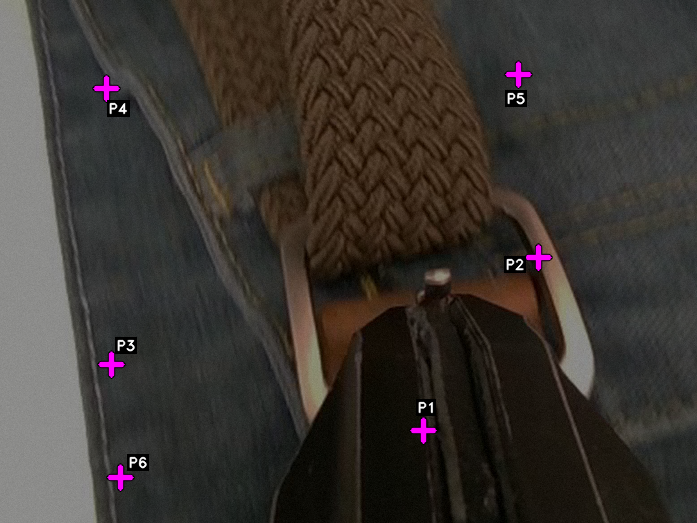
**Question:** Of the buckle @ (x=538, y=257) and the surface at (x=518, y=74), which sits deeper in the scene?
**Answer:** The surface at (x=518, y=74).

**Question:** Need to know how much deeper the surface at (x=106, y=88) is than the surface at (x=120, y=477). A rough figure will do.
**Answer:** 37 millimetres.

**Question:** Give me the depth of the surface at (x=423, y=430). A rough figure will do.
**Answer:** 63 millimetres.

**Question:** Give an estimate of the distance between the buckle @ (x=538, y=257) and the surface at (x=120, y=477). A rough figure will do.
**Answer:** 64 millimetres.

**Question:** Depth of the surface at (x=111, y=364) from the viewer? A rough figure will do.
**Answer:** 107 millimetres.

